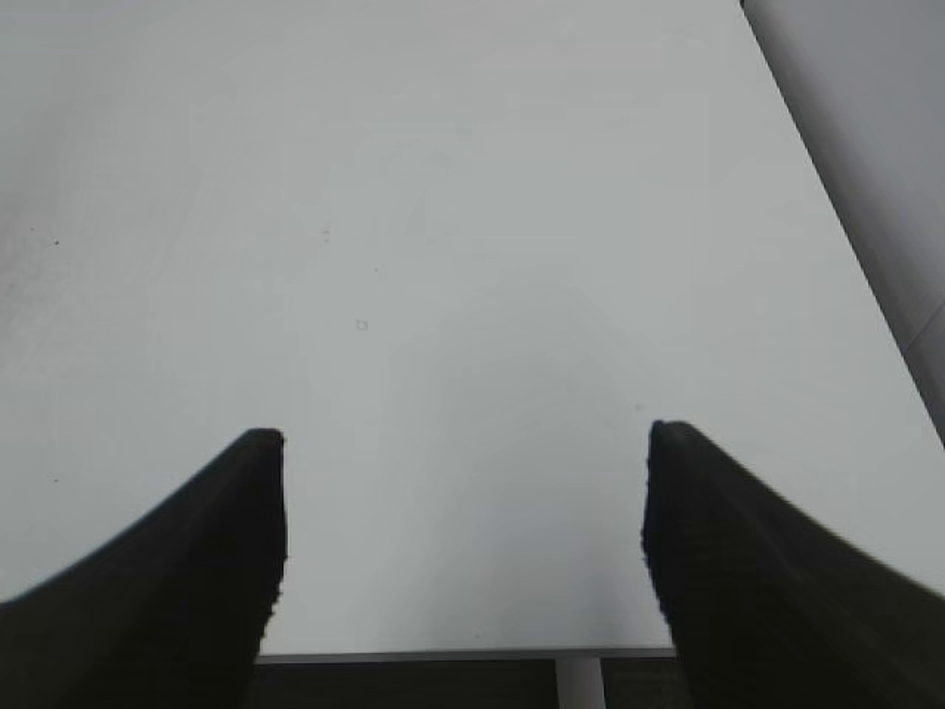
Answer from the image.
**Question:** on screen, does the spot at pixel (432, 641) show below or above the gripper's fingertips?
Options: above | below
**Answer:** below

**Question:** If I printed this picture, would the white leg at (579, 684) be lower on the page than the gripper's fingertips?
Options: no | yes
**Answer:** yes

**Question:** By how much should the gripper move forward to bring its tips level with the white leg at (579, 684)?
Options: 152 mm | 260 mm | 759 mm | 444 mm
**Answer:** 152 mm

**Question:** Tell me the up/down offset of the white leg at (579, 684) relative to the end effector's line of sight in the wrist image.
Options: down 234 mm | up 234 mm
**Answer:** down 234 mm

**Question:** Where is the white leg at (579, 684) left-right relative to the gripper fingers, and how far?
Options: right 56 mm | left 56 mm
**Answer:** right 56 mm

